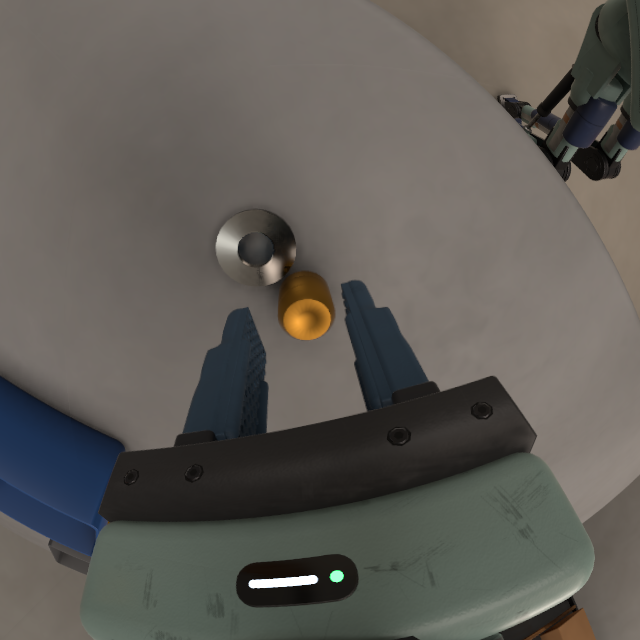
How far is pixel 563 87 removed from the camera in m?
0.379

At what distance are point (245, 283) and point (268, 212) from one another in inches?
1.68

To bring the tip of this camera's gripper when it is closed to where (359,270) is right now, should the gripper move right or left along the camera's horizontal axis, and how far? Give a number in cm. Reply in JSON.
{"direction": "right", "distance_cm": 3.2}

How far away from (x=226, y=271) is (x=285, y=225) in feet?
0.137

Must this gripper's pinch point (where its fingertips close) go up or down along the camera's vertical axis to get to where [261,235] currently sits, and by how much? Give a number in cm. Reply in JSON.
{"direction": "up", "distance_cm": 4.5}

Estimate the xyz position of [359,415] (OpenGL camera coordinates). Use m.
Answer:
(0.008, -0.020, -0.066)

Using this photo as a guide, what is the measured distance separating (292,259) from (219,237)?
0.042 meters

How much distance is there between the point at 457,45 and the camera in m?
0.684

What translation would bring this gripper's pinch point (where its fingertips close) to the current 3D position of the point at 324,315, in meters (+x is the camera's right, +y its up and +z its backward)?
(0.011, 0.002, -0.011)

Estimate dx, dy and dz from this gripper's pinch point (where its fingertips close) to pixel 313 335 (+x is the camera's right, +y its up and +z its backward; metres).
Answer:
(0.005, -0.008, -0.016)

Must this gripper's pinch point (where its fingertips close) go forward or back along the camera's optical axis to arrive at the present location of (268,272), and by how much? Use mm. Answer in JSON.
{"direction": "forward", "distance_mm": 24}

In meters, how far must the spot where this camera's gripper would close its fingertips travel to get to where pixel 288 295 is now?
0.016

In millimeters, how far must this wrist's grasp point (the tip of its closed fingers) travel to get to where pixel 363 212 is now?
68

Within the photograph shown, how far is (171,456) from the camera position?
0.215 feet

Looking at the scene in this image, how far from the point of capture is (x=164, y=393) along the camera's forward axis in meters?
0.220

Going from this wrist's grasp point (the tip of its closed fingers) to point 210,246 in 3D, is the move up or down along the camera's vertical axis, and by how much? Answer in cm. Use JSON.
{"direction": "up", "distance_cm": 4.1}

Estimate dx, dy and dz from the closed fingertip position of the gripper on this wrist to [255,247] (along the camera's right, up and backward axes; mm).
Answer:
(-26, 40, -20)

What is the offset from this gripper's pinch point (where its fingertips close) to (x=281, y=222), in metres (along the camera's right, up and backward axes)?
(-0.011, 0.051, -0.011)

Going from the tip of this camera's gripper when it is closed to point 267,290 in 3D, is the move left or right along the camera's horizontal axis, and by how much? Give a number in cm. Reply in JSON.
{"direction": "left", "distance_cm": 2.2}

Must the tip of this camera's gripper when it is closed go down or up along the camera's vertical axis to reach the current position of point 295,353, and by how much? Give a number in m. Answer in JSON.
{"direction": "down", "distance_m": 0.022}
